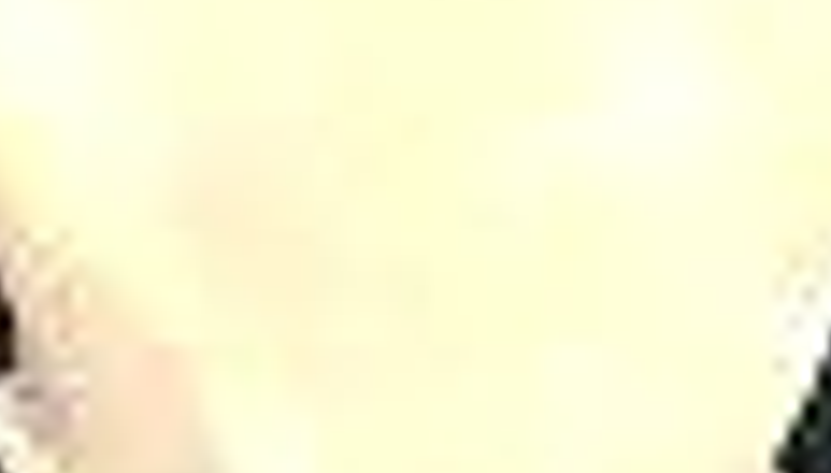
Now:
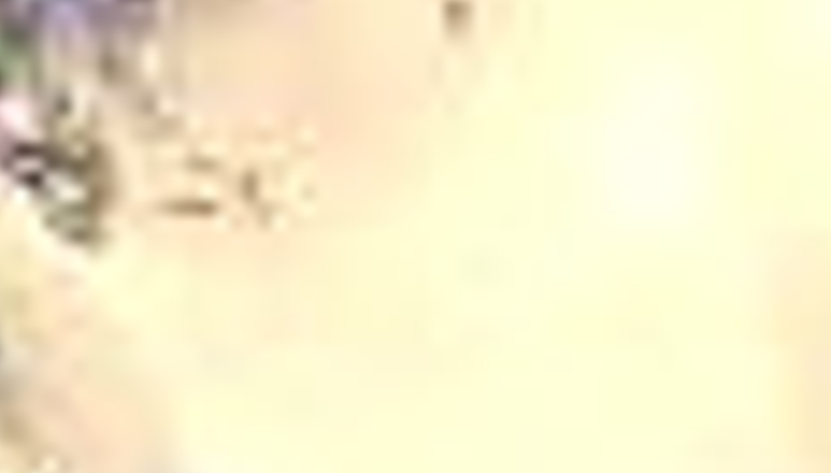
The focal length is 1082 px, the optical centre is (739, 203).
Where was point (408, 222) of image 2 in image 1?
[420, 193]
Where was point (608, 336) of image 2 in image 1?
[621, 297]
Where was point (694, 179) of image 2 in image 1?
[697, 127]
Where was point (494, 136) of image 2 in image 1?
[499, 98]
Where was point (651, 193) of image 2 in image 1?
[655, 145]
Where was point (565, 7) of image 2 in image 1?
out of view
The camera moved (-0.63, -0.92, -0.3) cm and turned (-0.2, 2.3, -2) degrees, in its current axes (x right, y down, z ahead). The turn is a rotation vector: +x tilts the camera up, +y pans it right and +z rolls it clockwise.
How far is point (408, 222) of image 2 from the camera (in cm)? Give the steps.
Match in image 1: (420, 193)
Lens distortion: small
Without the rotation = (420, 193) rotated by (0.2, -2.3, 2) degrees = (373, 177)
Parallax in y = 177 - 222 = -45 px
Pixels from centre = 177 - 203 = -26 px
Depth = (focal length * move down - pixels from centre * move ahead) / parallax = (1082 * (-0.92) - (-26) * (-0.3)) / (-45) = (-995.44 - 7.8) / (-45) = -1003.24 / (-45) = 22.3 cm
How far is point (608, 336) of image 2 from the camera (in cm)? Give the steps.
Match in image 1: (621, 297)
Lens distortion: small
Without the rotation = (621, 297) rotated by (0.2, -2.3, 2) degrees = (574, 289)
Parallax in y = 289 - 336 = -47 px
Pixels from centre = 289 - 203 = 86 px
Depth = (focal length * move down - pixels from centre * move ahead) / parallax = (1082 * (-0.92) - 86 * (-0.3)) / (-47) = (-995.44 - (-25.8)) / (-47) = -969.64 / (-47) = 20.6 cm
